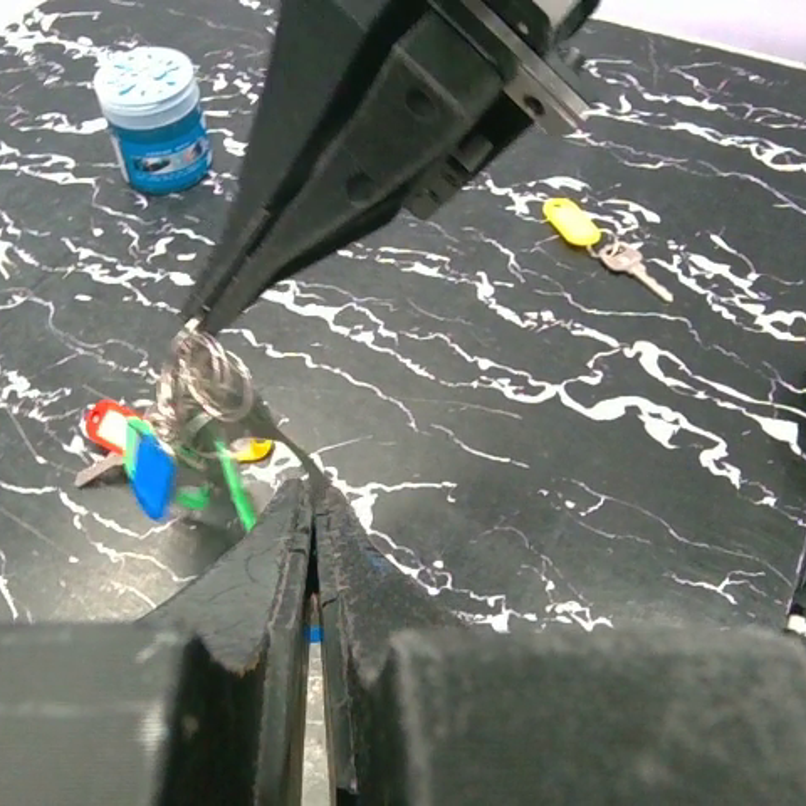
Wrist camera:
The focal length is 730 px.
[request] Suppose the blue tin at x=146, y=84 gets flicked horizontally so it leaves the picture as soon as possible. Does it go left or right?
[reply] left
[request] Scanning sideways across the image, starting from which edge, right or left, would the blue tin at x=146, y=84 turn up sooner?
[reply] left
